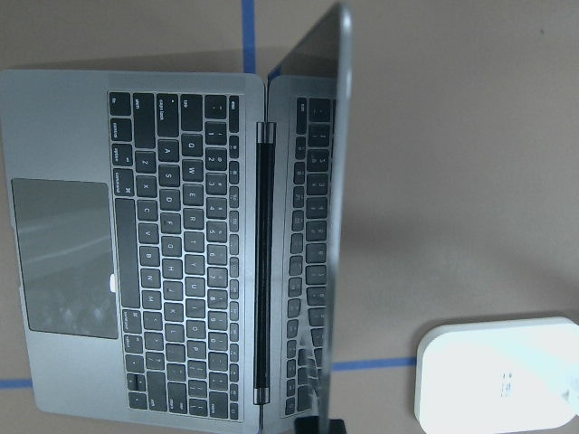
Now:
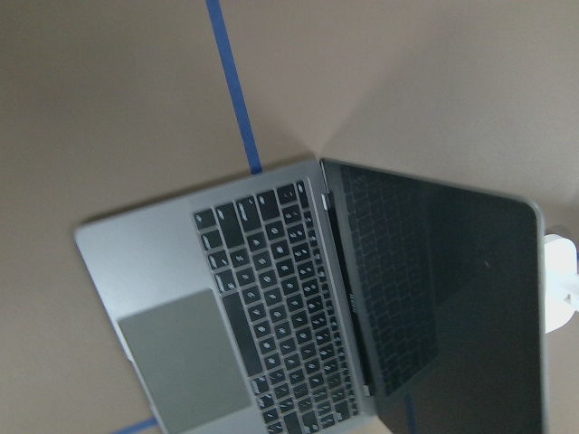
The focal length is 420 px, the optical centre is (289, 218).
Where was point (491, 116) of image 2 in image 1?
[518, 168]
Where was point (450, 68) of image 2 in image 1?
[480, 105]
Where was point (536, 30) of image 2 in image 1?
out of view
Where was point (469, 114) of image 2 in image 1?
[493, 159]
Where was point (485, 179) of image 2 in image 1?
[498, 235]
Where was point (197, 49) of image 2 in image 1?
[219, 23]
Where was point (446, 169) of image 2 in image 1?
[455, 212]
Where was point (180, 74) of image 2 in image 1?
[197, 43]
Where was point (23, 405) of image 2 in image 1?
out of view
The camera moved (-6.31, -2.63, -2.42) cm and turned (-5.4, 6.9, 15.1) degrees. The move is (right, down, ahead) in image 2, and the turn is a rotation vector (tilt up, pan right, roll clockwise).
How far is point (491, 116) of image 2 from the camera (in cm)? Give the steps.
Match in image 1: (518, 168)
Lens distortion: small
With the camera's turn undone = (518, 168) rotated by (5.4, -6.9, -15.1) degrees = (436, 81)
Disparity in x = 436 - 491 = -55 px
Pixels from centre = 436 - 289 = 147 px
Depth = (focal length * move right - pixels from centre * move ahead) / disparity = (420 * (-6.31) - 147 * (-2.42)) / (-55) = (-2650.2 - (-355.74)) / (-55) = -2294.46 / (-55) = 41.7 cm
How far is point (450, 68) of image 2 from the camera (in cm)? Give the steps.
Match in image 1: (480, 105)
Lens distortion: small
With the camera's turn undone = (480, 105) rotated by (5.4, -6.9, -15.1) degrees = (388, 28)
Disparity in x = 388 - 450 = -62 px
Pixels from centre = 388 - 289 = 99 px
Depth = (focal length * move right - pixels from centre * move ahead) / disparity = (420 * (-6.31) - 99 * (-2.42)) / (-62) = (-2650.2 - (-239.58)) / (-62) = -2410.62 / (-62) = 38.9 cm
